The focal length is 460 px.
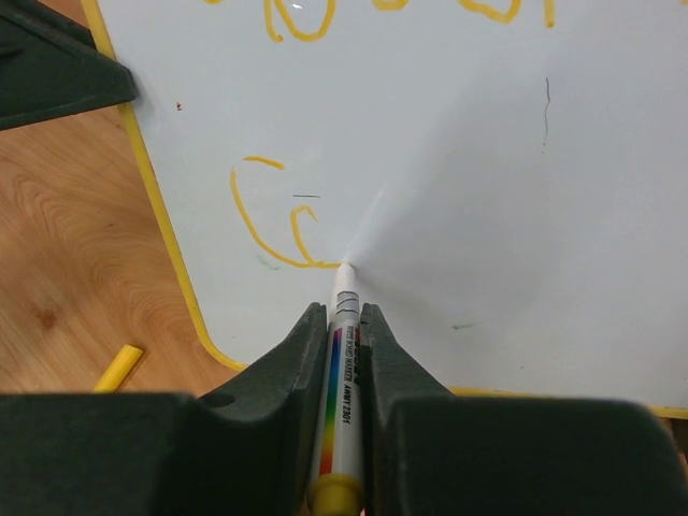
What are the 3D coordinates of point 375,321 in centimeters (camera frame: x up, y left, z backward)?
(-1.8, -0.9, -12.8)

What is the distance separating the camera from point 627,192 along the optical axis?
0.155 m

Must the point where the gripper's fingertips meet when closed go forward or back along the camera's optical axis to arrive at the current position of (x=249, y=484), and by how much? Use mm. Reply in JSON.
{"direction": "back", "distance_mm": 92}

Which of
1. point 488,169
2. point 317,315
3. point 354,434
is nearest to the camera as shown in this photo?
point 354,434

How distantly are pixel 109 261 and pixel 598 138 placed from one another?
311 mm

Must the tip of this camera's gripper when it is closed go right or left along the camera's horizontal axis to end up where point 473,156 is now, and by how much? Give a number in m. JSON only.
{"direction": "right", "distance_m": 0.045}

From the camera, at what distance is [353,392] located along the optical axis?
100mm

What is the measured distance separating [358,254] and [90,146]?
28.7 cm

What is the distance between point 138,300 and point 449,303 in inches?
8.55

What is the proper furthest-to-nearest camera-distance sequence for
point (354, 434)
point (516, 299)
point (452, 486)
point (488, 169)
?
point (516, 299) > point (488, 169) > point (354, 434) > point (452, 486)

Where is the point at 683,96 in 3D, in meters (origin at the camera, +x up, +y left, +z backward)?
(0.050, -0.104, -0.135)

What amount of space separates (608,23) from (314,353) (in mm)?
126

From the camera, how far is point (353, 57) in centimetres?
15.3

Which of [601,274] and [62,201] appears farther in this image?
[62,201]

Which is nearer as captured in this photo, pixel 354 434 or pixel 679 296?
pixel 354 434

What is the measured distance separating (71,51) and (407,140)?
122 millimetres

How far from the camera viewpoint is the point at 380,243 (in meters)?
0.189

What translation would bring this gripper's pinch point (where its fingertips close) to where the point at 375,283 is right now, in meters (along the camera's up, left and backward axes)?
(0.008, -0.013, -0.051)

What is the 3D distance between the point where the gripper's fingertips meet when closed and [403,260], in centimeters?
5.1

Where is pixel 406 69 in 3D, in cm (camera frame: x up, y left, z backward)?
(6.2, -2.1, -15.1)

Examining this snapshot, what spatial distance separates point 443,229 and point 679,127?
84mm

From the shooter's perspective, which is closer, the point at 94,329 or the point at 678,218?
the point at 678,218

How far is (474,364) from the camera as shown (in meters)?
0.213

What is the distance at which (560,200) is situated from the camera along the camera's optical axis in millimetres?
162

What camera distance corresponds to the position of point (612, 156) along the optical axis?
0.491 feet

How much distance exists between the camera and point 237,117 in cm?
17.3

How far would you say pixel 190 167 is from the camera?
189 mm
